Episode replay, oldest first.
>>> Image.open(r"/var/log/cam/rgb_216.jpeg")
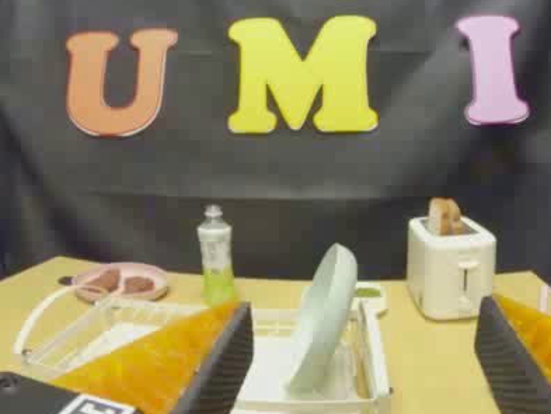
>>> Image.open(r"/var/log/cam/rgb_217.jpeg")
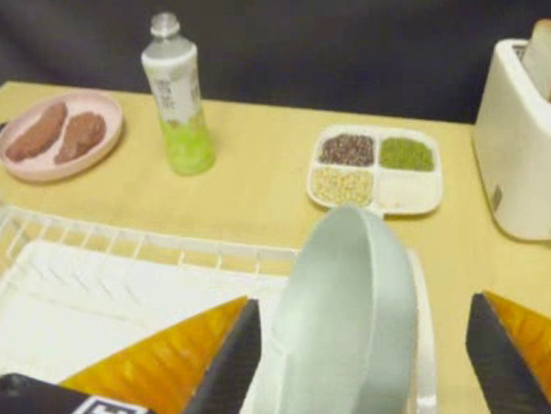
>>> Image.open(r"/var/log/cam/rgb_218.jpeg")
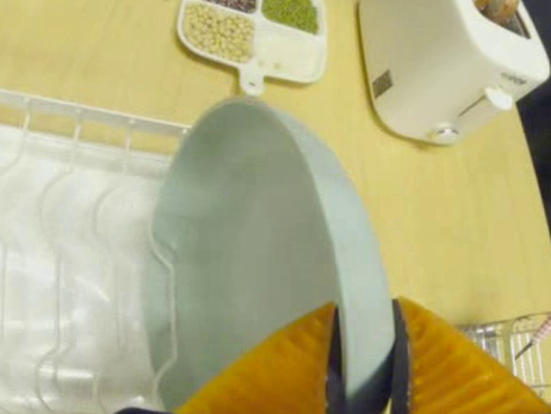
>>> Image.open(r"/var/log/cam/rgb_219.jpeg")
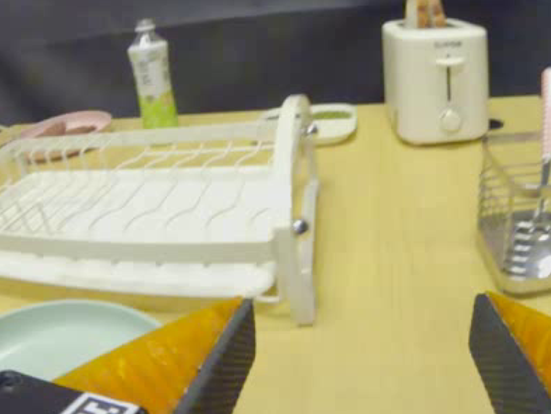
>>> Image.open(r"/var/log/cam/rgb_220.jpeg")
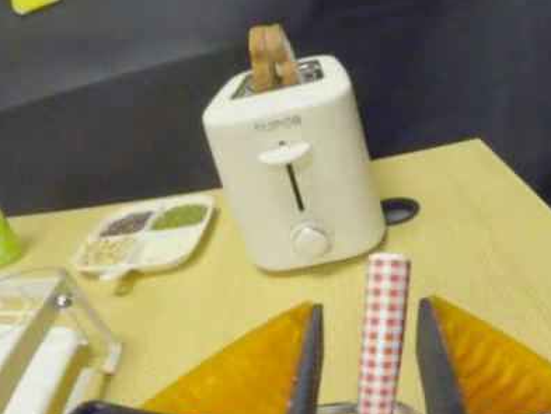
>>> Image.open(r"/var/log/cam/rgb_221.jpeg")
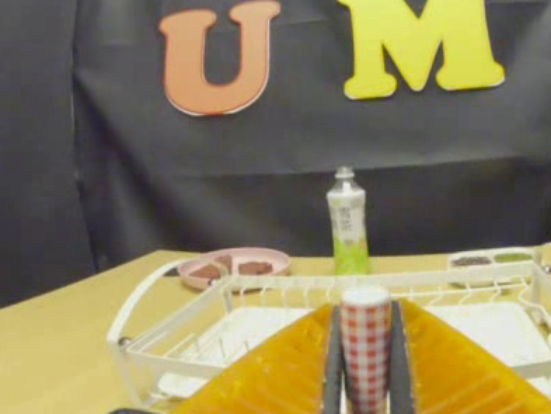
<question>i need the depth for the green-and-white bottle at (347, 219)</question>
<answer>71.5 centimeters</answer>
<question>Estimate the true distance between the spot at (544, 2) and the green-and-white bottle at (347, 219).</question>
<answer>70.6 centimeters</answer>
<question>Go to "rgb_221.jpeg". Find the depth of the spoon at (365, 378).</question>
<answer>12.5 centimeters</answer>
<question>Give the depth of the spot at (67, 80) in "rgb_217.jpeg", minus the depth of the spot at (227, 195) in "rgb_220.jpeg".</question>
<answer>47.7 centimeters</answer>
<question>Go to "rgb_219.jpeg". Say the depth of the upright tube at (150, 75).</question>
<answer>65.9 centimeters</answer>
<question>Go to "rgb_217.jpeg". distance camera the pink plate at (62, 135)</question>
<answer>63.5 centimeters</answer>
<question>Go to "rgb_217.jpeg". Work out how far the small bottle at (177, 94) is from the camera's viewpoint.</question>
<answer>49.9 centimeters</answer>
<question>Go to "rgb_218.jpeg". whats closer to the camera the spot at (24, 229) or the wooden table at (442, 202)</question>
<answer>the spot at (24, 229)</answer>
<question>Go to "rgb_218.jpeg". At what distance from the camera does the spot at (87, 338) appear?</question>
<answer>29.7 centimeters</answer>
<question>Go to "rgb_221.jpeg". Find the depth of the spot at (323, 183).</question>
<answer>98.9 centimeters</answer>
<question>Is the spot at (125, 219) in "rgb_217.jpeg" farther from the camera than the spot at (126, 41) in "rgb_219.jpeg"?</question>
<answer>no</answer>
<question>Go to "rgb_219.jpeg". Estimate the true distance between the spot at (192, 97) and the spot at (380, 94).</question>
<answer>39.1 centimeters</answer>
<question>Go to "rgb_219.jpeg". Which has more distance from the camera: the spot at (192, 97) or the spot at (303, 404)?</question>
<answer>the spot at (192, 97)</answer>
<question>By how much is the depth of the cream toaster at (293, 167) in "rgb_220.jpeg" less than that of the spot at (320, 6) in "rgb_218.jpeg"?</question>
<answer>18.8 centimeters</answer>
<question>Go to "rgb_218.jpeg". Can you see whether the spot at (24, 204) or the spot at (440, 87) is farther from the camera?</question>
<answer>the spot at (440, 87)</answer>
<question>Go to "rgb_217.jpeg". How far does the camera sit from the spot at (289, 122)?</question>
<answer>66.9 centimeters</answer>
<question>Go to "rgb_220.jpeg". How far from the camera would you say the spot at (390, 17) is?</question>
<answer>56.3 centimeters</answer>
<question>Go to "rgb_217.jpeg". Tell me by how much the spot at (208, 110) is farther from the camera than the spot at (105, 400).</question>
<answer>61.5 centimeters</answer>
